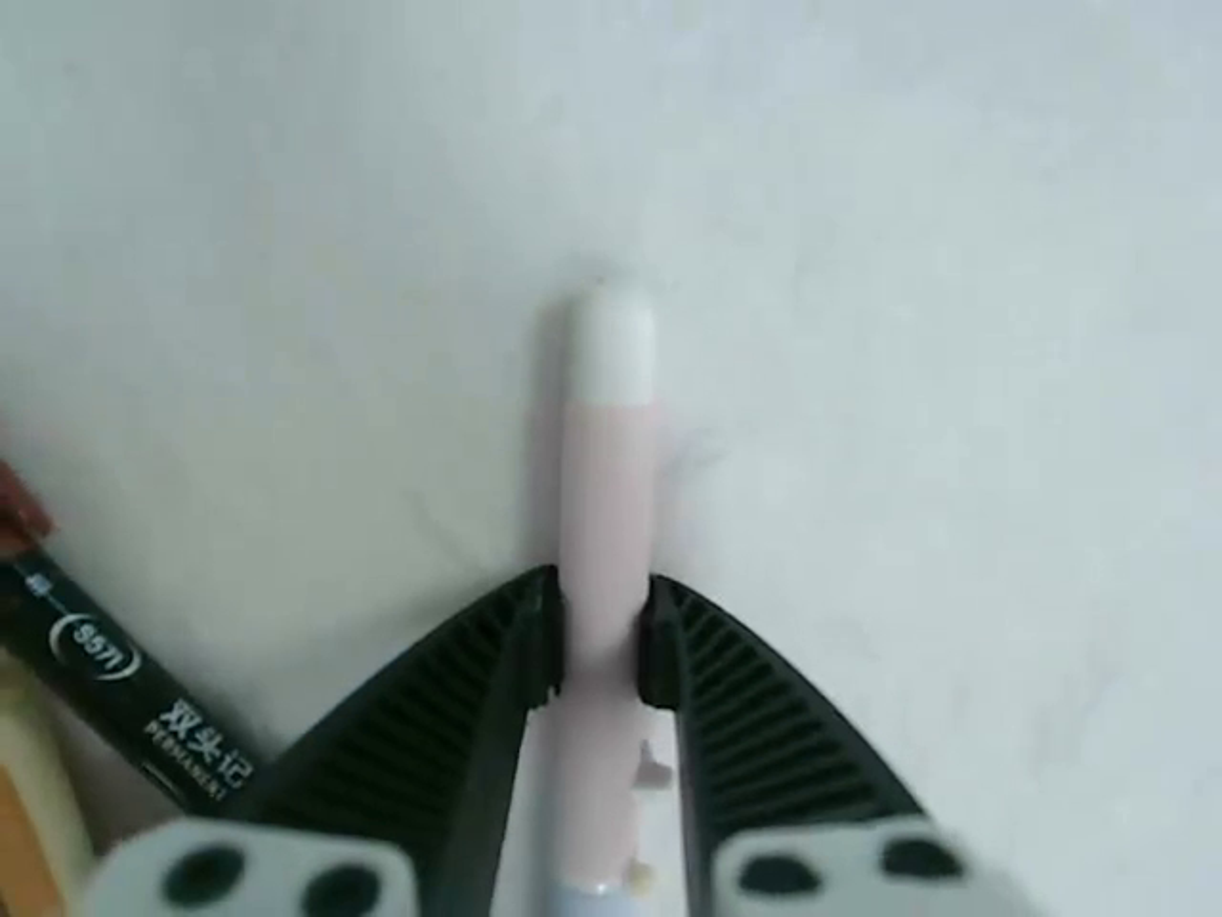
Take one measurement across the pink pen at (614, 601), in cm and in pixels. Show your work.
True span ≈ 1.1 cm
Endpoints: (566, 600), (644, 602)
Apparent span = √((644 - 566)² + (602 - 600)²) = 78 px
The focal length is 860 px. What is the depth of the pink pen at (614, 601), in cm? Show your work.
Distance = focal length · true span / apparent span = 860 · 1.1 / 78 = 12.1 cm
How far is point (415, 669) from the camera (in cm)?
10.2
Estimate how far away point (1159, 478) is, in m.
0.122
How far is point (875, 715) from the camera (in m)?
0.127
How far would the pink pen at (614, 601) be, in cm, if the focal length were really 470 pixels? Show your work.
Distance = focal length · true span / apparent span = 470 · 1.1 / 78 = 6.6 cm
